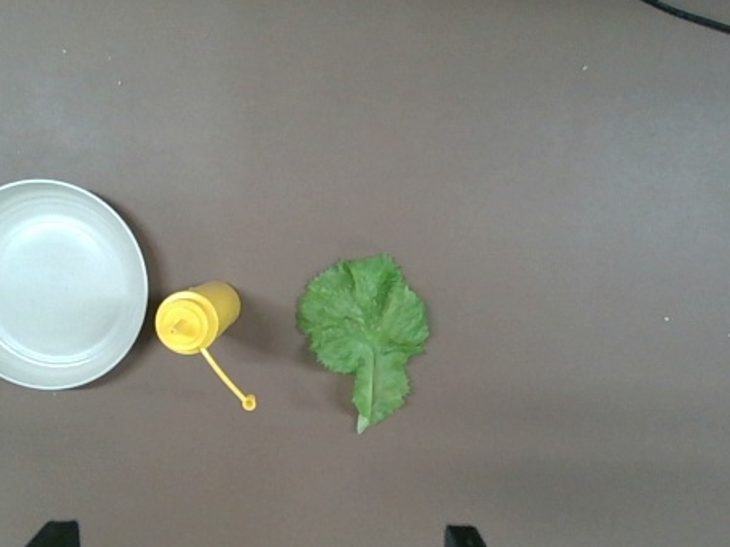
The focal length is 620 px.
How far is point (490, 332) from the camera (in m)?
0.601
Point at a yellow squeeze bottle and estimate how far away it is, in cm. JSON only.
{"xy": [193, 318], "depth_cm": 45.3}
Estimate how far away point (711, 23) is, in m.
0.557
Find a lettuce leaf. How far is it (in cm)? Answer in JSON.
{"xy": [363, 320], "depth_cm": 58.7}
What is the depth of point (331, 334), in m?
0.591
